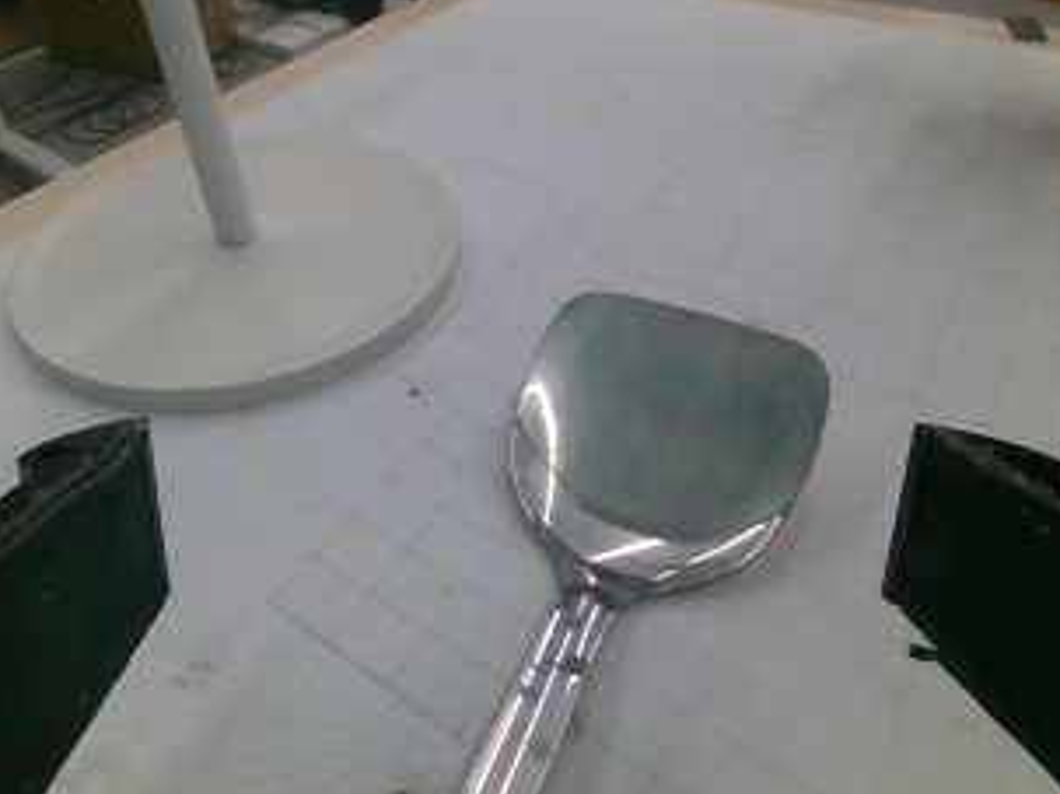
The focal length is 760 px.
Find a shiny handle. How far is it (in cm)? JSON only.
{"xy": [512, 767], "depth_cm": 19.6}
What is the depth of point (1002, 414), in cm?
27.5
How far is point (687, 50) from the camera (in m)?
0.52
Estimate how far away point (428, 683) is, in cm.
21.3
